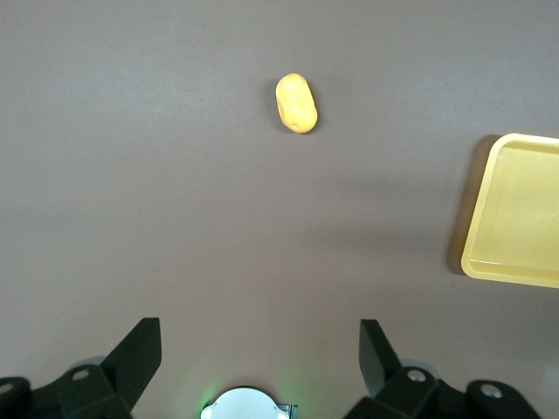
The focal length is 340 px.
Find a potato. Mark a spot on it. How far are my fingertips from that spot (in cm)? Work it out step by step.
Where the fingertips would meet: pixel (260, 341), depth ≈ 16.4 cm
Potato: pixel (293, 96), depth ≈ 51.9 cm
Forward = object depth − fingertip depth = 51.9 − 16.4 = 35.5 cm
Right of the fingertips ≈ 2.8 cm
Down from the fingertips ≈ -24.2 cm
Total distance = √(forward² + right² + down²) = √(35.5² + 2.8² + (-24.2)²) = 43.1 cm
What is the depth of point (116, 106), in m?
0.58
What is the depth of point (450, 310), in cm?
65.3
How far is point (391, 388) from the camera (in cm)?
10.0
